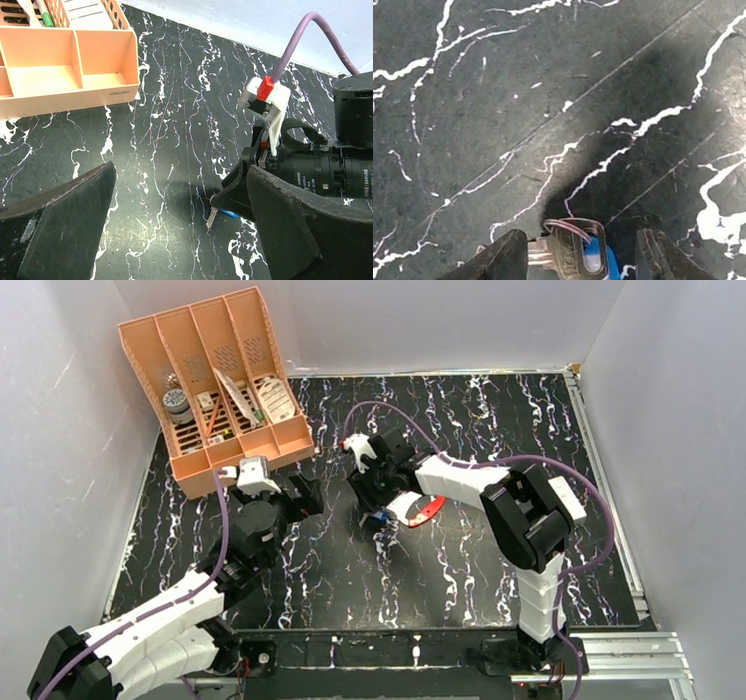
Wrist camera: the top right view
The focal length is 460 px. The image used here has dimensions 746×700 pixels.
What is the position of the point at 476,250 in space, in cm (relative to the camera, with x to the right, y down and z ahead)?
(-3.1, 4.2, 17.6)

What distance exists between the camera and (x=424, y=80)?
6.72 inches

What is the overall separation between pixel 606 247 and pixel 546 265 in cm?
2.5

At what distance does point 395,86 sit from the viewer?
0.174 metres

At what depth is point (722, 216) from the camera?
15.0cm

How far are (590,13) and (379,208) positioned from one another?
0.110 meters

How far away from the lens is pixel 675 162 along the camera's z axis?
152 mm

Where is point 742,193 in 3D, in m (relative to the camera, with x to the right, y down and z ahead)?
(0.062, 0.018, 0.147)

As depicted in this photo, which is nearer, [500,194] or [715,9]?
[715,9]

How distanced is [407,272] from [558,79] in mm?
99

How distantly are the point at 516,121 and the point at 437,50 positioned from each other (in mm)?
37

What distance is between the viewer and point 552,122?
0.161 meters

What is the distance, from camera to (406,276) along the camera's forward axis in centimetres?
18.5

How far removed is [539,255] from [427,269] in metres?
0.047

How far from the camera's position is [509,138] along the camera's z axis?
16.6 centimetres

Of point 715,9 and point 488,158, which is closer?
point 715,9

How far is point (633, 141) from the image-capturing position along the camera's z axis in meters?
0.154

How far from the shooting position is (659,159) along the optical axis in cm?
15.3

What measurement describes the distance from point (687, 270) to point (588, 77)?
76 mm

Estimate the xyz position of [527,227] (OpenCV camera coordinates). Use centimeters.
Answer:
(-1.2, 3.2, 16.9)
